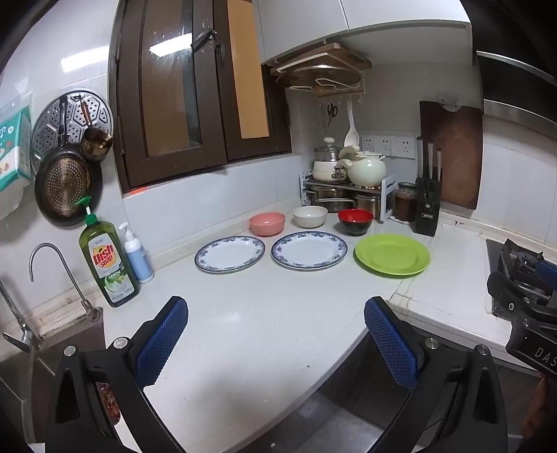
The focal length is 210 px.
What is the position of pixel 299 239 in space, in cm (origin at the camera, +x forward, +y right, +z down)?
(68.9, 7.8, 1.1)

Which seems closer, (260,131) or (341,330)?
(341,330)

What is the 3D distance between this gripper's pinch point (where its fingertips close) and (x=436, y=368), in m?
0.100

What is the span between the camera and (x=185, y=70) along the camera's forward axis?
504mm

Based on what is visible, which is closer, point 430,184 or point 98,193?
point 98,193

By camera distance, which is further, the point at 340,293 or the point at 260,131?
the point at 260,131

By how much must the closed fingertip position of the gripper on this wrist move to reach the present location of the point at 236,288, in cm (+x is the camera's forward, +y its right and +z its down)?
(36.8, -9.4, 9.0)

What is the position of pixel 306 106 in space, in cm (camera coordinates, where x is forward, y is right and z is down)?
(85.3, 14.2, -59.5)

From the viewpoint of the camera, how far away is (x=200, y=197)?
0.678m

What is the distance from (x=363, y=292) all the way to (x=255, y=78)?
932 millimetres

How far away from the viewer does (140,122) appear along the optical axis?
0.502 m

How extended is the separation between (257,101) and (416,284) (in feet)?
2.971

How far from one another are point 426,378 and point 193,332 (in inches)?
16.34

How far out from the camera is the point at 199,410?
0.726 feet

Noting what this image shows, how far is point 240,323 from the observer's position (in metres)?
0.391

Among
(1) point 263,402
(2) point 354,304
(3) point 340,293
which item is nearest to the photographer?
(1) point 263,402

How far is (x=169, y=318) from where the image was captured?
0.279 feet

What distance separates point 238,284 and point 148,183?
17.07 inches

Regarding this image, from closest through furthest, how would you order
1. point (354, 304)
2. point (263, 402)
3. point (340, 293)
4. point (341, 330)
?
point (263, 402)
point (341, 330)
point (354, 304)
point (340, 293)

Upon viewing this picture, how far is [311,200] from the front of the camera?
3.214 feet

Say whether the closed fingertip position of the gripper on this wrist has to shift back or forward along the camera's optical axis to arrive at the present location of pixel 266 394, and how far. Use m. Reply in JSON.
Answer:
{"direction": "forward", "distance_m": 0.119}

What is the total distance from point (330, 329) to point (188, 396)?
27.1 centimetres

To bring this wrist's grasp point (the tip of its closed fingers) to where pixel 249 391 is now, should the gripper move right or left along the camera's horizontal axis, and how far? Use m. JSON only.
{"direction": "left", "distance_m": 0.038}

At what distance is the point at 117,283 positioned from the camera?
0.436 meters

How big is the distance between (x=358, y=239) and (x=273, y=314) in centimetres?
39.0

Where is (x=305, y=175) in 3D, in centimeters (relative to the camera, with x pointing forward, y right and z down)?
(93.8, 13.4, -27.4)

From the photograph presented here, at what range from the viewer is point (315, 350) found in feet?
1.039
